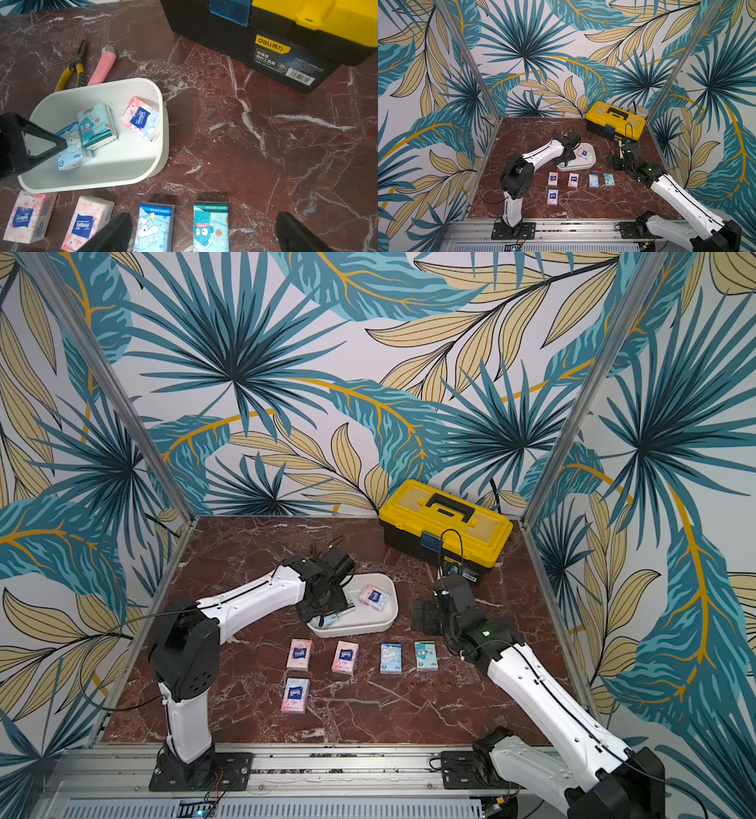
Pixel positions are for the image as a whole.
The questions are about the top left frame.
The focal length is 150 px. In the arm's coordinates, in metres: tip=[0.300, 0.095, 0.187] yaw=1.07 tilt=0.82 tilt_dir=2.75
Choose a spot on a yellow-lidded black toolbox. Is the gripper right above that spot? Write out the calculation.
Yellow-lidded black toolbox: pixel (296, 32)
Going straight down, the gripper lands at: (215, 203)
Error right in the picture ≈ 0.109 m
Error up in the picture ≈ 0.190 m
Picture right, in the arm's axes = (cos(yaw), sin(yaw)) = (cos(1.07), sin(1.07)) = (0.480, 0.877)
Picture up, in the arm's axes = (-sin(yaw), cos(yaw)) = (-0.877, 0.480)
Move = error right × picture right + error up × picture up = 0.109 × (0.480, 0.877) + 0.190 × (-0.877, 0.480) = (-0.114, 0.187) m
Target = tip + move = (0.300, 0.095) + (-0.114, 0.187) = (0.186, 0.282) m
Distance to move = √((-0.114)² + 0.187²) = 0.219 m
Lined up (within 0.02 m)? 0.219 ≥ 0.02, so no
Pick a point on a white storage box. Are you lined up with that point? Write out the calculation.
White storage box: pixel (162, 140)
Going straight down, the gripper lands at: (215, 203)
Error right in the picture ≈ -0.074 m
Error up in the picture ≈ 0.084 m
Picture right, in the arm's axes = (cos(yaw), sin(yaw)) = (cos(1.07), sin(1.07)) = (0.480, 0.877)
Picture up, in the arm's axes = (-sin(yaw), cos(yaw)) = (-0.877, 0.480)
Move = error right × picture right + error up × picture up = -0.074 × (0.480, 0.877) + 0.084 × (-0.877, 0.480) = (-0.109, -0.025) m
Target = tip + move = (0.300, 0.095) + (-0.109, -0.025) = (0.191, 0.070) m
Distance to move = √((-0.109)² + (-0.025)²) = 0.112 m
Lined up (within 0.02 m)? 0.112 ≥ 0.02, so no
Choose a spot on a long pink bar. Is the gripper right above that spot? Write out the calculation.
Long pink bar: pixel (103, 65)
Going straight down, the gripper lands at: (215, 203)
Error right in the picture ≈ -0.248 m
Error up in the picture ≈ 0.268 m
Picture right, in the arm's axes = (cos(yaw), sin(yaw)) = (cos(1.07), sin(1.07)) = (0.480, 0.877)
Picture up, in the arm's axes = (-sin(yaw), cos(yaw)) = (-0.877, 0.480)
Move = error right × picture right + error up × picture up = -0.248 × (0.480, 0.877) + 0.268 × (-0.877, 0.480) = (-0.354, -0.089) m
Target = tip + move = (0.300, 0.095) + (-0.354, -0.089) = (-0.054, 0.006) m
Distance to move = √((-0.354)² + (-0.089)²) = 0.365 m
Lined up (within 0.02 m)? 0.365 ≥ 0.02, so no
